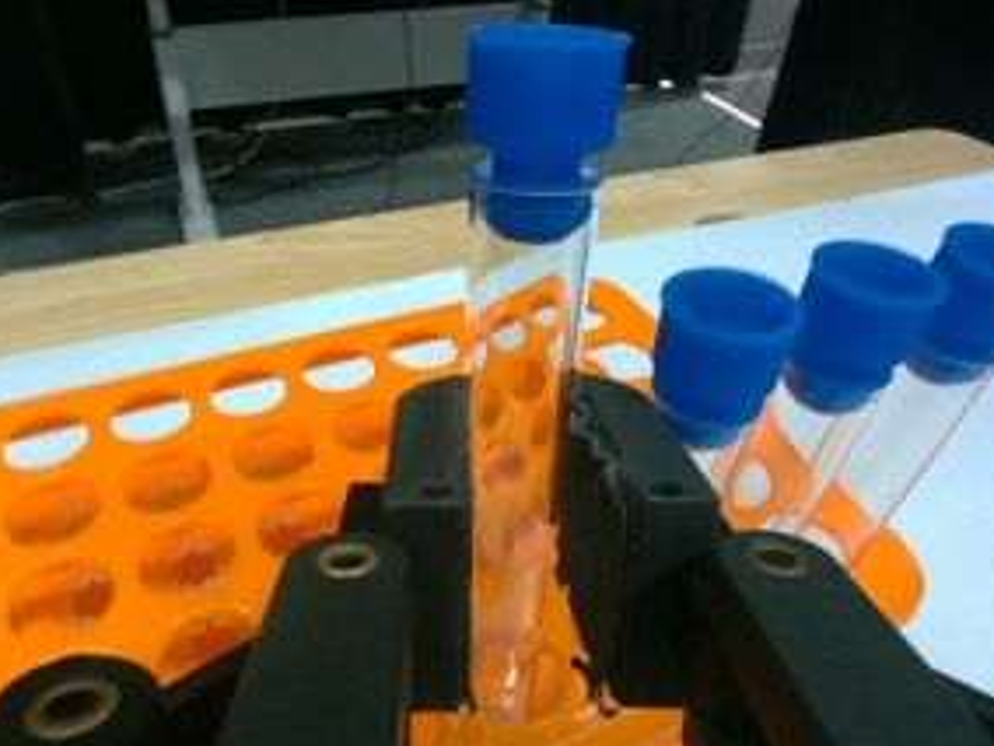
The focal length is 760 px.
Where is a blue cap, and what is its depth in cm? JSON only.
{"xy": [729, 316], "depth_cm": 9.2}
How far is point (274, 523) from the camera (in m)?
0.154
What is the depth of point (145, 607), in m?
0.136
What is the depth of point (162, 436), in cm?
18.6
